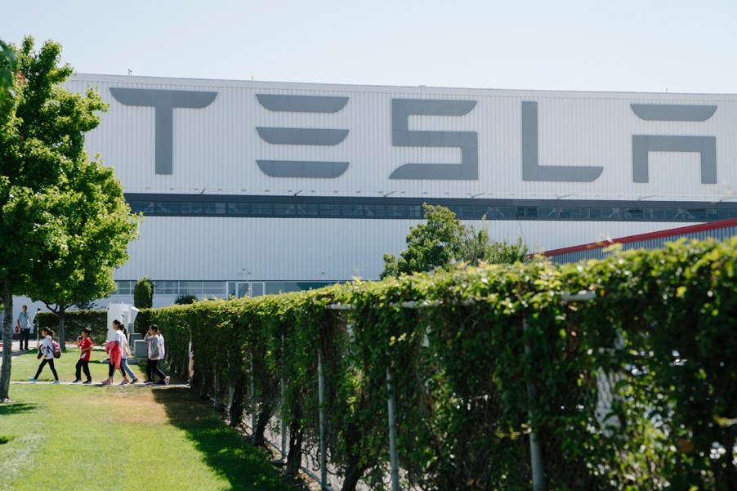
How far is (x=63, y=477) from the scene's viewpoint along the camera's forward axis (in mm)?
8359

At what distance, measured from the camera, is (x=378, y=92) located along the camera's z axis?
51000 mm

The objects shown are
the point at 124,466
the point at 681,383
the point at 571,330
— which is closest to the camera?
the point at 681,383

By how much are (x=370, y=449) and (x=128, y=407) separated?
9.71m

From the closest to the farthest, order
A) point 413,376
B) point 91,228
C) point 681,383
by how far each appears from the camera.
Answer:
1. point 681,383
2. point 413,376
3. point 91,228

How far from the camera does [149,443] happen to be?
10641 millimetres

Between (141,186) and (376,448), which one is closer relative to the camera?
(376,448)

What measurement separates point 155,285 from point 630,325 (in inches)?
1861

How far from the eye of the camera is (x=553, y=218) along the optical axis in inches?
2029

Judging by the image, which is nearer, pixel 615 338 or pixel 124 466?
pixel 615 338

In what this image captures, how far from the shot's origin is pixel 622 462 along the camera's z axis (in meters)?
3.45

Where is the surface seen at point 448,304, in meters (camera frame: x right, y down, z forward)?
(0.50, 0.36, 4.73)

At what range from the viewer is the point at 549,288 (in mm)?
3838

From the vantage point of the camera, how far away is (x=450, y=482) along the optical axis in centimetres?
495

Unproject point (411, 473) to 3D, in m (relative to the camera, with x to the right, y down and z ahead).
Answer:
(0.32, 1.68, 5.64)

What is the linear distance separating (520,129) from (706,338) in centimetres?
5041

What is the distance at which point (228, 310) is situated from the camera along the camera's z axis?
13.0 m

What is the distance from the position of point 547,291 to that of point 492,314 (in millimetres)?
442

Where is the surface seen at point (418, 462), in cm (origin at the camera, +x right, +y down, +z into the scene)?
(35, 153, 537)

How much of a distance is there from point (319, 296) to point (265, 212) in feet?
137

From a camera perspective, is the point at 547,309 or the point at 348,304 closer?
the point at 547,309

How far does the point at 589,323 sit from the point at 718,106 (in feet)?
185

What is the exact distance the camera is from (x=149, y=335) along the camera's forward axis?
797 inches
